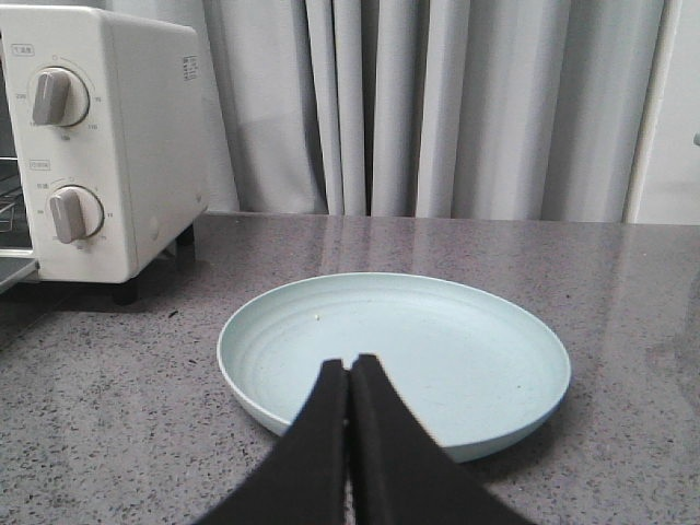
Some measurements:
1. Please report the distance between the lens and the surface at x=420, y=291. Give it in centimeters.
40.0 cm.
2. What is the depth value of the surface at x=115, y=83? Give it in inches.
13.4 in.
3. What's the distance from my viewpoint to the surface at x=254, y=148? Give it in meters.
0.691 m.
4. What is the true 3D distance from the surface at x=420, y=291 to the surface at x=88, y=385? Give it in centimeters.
22.6 cm.
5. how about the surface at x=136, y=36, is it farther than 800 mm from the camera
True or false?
False.
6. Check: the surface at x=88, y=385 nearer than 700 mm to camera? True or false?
True.
